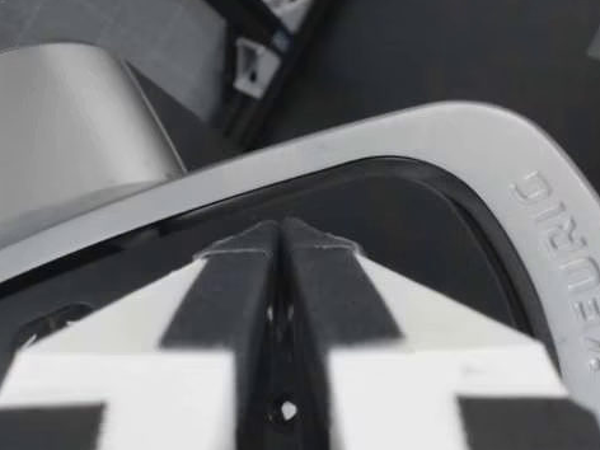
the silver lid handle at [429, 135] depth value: 18.2 centimetres.
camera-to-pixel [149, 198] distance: 19.0 centimetres.
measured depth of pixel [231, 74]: 49.9 centimetres.
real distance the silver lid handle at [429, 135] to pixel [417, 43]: 32.8 centimetres.
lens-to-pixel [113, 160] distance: 21.8 centimetres.
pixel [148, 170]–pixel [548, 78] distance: 31.4 centimetres.
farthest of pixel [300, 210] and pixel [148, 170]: Pixel [148, 170].
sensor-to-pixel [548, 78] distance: 46.5 centimetres.
